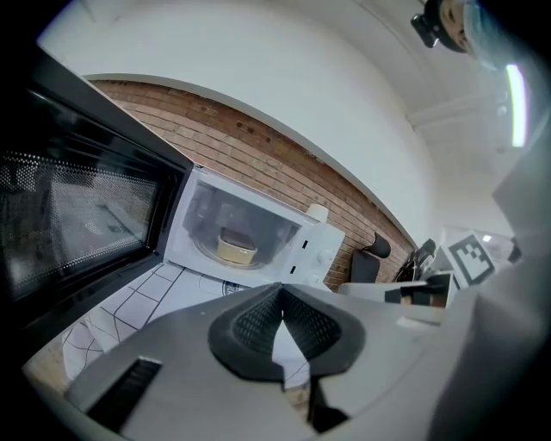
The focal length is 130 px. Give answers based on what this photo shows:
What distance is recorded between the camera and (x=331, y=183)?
87.6 cm

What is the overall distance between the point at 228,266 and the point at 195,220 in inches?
9.60

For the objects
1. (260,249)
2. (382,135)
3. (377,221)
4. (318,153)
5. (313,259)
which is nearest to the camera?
(313,259)

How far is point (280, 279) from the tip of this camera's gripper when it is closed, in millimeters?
261

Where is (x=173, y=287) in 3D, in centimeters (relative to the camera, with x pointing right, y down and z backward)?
(-21.6, 14.0, -21.1)

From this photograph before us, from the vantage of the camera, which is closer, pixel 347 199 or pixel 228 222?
pixel 228 222

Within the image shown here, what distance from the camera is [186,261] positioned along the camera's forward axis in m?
0.268

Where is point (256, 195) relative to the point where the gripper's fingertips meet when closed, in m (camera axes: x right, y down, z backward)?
(-0.056, -0.111, -0.181)

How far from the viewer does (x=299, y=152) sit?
77.4 centimetres

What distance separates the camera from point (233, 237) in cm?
37.9

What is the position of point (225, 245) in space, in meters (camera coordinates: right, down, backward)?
(-0.133, 0.065, -0.323)

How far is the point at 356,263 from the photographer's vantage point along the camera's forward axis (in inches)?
35.60

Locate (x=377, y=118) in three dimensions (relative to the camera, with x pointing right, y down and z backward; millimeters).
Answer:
(864, -878, -779)

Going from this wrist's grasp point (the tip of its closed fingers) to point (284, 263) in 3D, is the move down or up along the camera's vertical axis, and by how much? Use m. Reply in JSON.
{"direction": "down", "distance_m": 0.064}

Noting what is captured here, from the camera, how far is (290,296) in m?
0.091

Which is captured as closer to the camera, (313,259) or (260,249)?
(313,259)

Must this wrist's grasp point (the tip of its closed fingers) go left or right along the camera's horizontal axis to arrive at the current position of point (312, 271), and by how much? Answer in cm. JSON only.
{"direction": "right", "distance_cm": 8.6}

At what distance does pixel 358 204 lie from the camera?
0.981 metres

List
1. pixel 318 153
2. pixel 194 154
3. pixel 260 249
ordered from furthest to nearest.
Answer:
pixel 318 153 → pixel 194 154 → pixel 260 249

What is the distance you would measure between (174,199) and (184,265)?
6.36 inches

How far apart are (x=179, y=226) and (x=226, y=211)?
27.5 cm

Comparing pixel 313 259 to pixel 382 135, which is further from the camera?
pixel 382 135

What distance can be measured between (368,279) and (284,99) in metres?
1.468

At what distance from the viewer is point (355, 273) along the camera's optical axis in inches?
34.79

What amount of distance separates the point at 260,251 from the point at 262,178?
17.64 inches

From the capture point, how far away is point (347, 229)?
38.63 inches

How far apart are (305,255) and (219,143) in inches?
28.58
